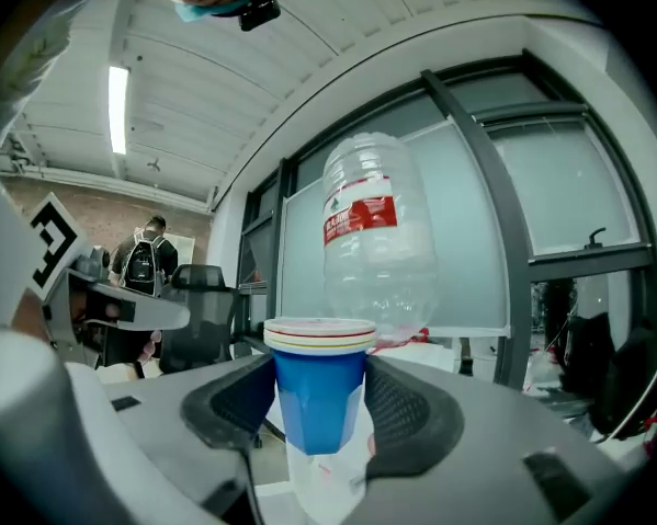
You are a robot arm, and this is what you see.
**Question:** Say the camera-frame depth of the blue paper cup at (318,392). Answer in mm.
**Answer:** 83 millimetres

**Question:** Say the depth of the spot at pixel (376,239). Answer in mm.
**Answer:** 253 millimetres

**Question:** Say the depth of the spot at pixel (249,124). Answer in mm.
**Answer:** 1519 millimetres

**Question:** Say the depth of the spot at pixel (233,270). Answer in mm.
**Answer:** 2074 millimetres

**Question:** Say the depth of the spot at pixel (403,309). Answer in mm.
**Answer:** 239 millimetres

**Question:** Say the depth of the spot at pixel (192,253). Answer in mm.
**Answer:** 2261 millimetres

